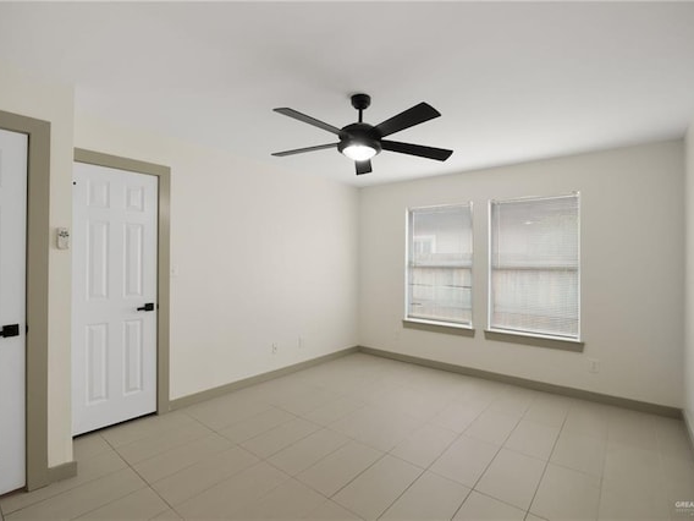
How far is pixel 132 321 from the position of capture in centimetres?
321

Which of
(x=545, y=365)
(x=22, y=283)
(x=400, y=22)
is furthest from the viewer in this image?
(x=545, y=365)

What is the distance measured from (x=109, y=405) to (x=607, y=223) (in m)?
4.92

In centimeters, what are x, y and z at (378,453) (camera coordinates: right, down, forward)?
(23, 144, 267)

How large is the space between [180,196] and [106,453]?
7.28ft

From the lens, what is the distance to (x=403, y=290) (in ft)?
16.8

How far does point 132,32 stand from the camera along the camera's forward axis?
186 cm

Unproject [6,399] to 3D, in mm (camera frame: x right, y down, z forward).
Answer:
(-2046, 835, 2194)

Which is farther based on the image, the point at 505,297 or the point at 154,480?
the point at 505,297

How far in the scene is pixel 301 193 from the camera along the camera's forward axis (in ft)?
15.5

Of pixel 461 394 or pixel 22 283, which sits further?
pixel 461 394

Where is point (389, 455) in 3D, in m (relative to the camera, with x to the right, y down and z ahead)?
(0.31, 1.44, 2.63)

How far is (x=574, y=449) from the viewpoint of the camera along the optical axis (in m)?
2.68

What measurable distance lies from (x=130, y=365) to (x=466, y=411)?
3099mm

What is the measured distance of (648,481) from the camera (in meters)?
2.29

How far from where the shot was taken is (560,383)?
3800mm

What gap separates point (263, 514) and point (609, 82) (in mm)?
3354

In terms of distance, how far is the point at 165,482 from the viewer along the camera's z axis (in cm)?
232

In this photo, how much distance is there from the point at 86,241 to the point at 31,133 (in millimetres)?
934

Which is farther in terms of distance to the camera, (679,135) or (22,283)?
(679,135)

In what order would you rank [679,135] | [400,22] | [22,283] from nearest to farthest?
[400,22] → [22,283] → [679,135]

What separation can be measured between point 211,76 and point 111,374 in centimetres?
255

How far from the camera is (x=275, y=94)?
2.49 meters
